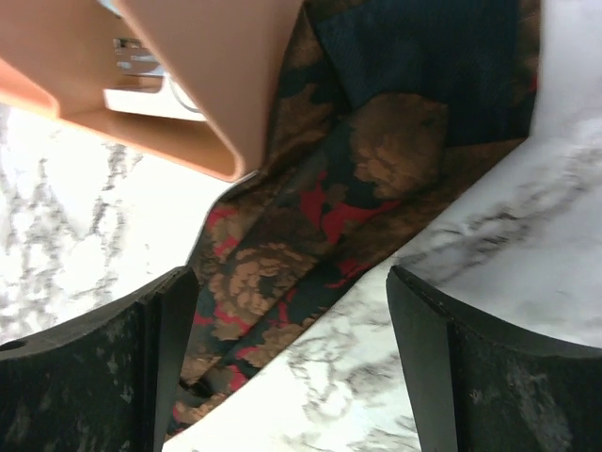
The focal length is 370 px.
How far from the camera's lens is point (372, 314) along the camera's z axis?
0.164 meters

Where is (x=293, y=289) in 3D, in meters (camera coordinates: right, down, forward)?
(-0.004, 0.027, 0.161)

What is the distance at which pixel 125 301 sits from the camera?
104 mm

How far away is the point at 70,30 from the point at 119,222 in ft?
0.375

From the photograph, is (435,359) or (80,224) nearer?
(435,359)

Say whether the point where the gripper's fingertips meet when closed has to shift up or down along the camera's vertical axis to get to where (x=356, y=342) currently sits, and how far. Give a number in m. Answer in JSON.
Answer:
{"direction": "down", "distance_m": 0.034}

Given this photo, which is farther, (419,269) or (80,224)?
(80,224)

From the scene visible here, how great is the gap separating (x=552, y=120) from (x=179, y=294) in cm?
13.1

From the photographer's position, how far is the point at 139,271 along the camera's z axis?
22.6cm

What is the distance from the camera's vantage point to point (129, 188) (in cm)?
20.0

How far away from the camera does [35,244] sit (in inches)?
10.56

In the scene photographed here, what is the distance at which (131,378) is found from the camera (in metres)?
0.094

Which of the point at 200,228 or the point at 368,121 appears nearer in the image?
the point at 368,121

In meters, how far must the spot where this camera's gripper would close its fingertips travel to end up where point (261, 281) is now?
0.020

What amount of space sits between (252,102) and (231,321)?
0.372ft

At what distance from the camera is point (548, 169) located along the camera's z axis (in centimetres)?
11.3

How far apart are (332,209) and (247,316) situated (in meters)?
0.075

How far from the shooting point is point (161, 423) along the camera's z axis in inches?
4.41

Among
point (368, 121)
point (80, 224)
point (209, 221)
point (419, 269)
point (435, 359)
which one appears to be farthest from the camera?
point (80, 224)

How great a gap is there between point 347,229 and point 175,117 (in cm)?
7.3

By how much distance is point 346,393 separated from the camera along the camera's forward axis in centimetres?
19.1

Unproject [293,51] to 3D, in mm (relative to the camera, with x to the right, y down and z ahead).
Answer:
(-3, -55, 115)

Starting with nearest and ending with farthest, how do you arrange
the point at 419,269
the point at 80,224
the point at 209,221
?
the point at 419,269, the point at 209,221, the point at 80,224

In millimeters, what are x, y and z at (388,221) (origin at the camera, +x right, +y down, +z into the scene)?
(31, -3, 136)

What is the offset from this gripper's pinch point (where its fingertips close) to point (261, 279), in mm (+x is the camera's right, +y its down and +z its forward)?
(-13, 3, 15)

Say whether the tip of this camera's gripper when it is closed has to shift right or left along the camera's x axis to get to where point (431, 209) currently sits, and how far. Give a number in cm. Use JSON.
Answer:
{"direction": "right", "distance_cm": 5.1}

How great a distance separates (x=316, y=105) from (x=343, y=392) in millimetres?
145
